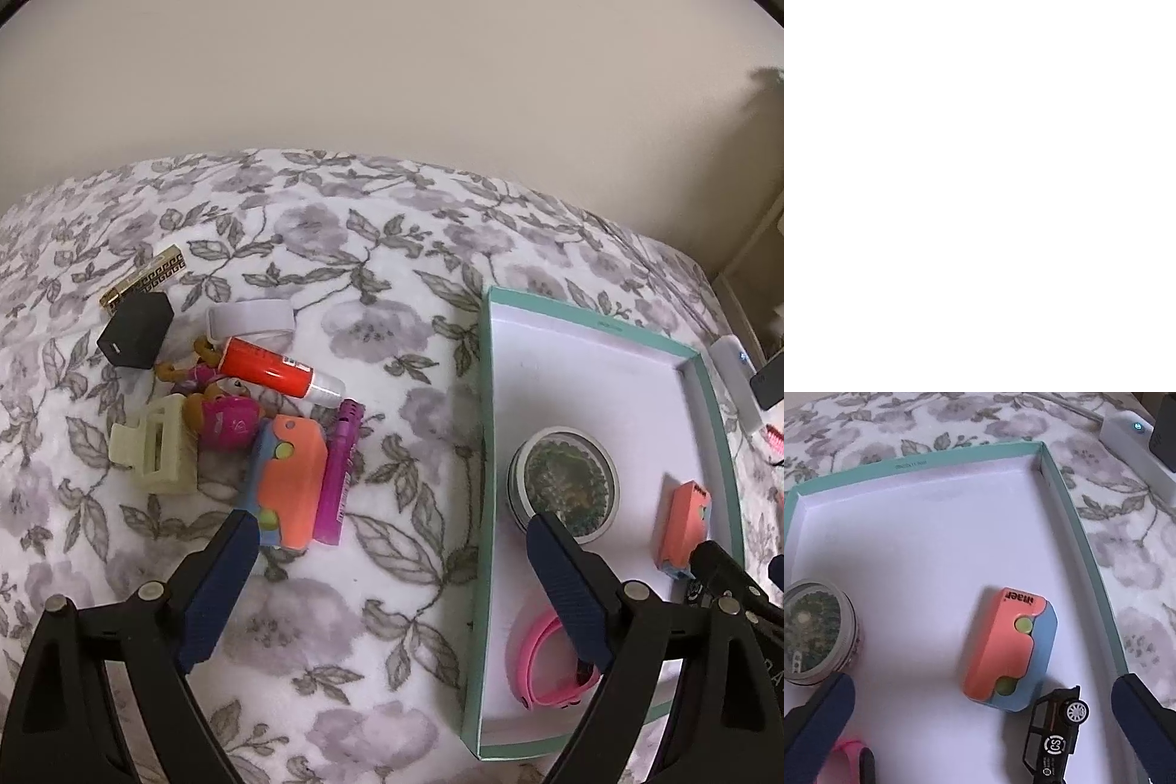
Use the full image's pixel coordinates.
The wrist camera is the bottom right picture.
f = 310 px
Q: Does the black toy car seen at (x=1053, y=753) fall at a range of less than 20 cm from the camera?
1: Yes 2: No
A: 1
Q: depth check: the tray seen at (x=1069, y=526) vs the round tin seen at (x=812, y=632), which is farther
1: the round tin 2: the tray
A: 2
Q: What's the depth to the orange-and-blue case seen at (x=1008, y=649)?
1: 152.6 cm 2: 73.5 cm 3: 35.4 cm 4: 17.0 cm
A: 4
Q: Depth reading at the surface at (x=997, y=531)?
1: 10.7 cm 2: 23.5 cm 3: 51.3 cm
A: 2
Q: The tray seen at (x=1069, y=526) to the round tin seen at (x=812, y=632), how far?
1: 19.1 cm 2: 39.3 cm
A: 1
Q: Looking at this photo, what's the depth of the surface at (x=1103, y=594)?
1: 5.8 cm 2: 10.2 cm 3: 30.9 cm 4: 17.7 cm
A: 4
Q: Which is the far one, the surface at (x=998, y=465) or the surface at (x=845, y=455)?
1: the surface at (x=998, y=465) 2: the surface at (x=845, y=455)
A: 2
